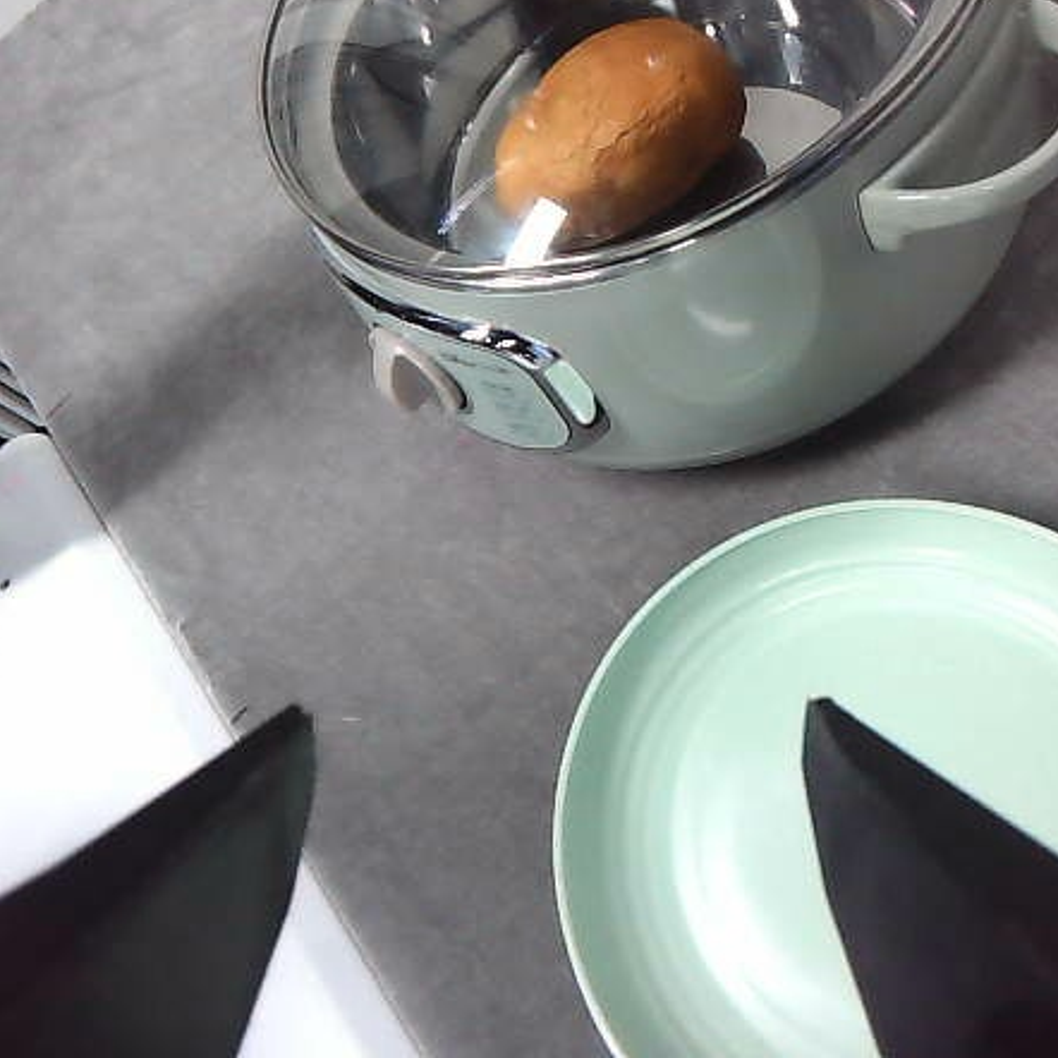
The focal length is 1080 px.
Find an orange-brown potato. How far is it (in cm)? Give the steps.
Position in the image: (618, 128)
Edges: (550, 198), (709, 39)
Span in the image = sqrt((709 - 550)^2 + (198 - 39)^2) = 225 px
Actual span ≈ 7.5 cm
Distance from the camera = focal length * actual span / span in the image = 1080 * 7.5 / 225 = 36.0 cm
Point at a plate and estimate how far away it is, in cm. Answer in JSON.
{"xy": [989, 664], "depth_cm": 33.2}
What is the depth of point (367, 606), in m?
0.436
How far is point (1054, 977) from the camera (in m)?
0.073
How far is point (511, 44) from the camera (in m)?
0.453
